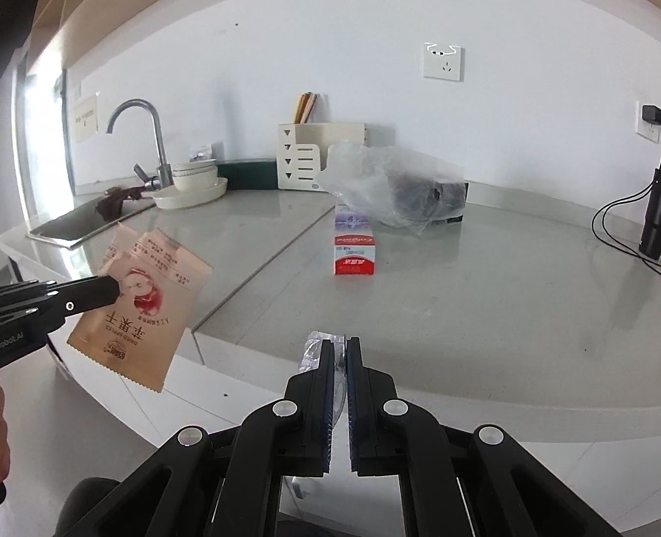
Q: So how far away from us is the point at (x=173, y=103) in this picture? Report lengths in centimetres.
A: 73.0 centimetres
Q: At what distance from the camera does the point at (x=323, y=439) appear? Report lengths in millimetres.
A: 70 millimetres
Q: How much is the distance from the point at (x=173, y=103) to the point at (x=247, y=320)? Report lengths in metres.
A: 0.837 metres
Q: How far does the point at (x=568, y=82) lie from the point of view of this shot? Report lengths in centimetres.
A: 38.8 centimetres
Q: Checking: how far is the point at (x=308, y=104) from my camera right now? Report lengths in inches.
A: 23.8 inches
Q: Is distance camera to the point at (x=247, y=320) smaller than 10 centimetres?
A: No
